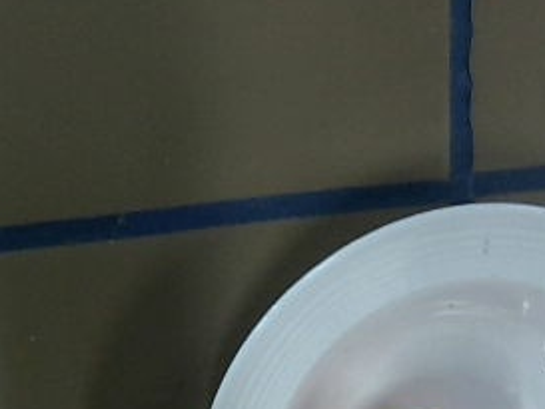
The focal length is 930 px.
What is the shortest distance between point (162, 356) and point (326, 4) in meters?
0.15

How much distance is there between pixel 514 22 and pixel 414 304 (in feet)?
0.38

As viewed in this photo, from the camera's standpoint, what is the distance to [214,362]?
378mm

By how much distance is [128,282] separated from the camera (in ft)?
1.19

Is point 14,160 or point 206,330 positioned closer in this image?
point 14,160

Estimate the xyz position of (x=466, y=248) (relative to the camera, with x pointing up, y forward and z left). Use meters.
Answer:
(-0.017, 0.360, -0.072)

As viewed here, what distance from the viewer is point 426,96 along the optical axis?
1.248 feet

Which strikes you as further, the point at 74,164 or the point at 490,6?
the point at 490,6

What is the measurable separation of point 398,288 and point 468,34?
0.340ft

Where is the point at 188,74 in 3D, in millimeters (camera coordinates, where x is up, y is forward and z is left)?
(49, 356, 32)

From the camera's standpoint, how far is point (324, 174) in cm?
37.5

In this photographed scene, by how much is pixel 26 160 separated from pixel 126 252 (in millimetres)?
52

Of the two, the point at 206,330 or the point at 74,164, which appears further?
the point at 206,330

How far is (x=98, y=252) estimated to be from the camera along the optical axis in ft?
1.17

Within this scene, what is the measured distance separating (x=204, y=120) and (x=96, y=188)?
0.05 meters

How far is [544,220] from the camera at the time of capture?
36.4cm

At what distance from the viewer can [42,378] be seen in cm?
36.0

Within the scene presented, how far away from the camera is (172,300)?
36.8cm

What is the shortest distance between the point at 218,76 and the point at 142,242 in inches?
2.75

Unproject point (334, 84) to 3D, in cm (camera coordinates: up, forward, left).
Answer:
(4.6, 37.0, -2.3)

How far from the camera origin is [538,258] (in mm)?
368
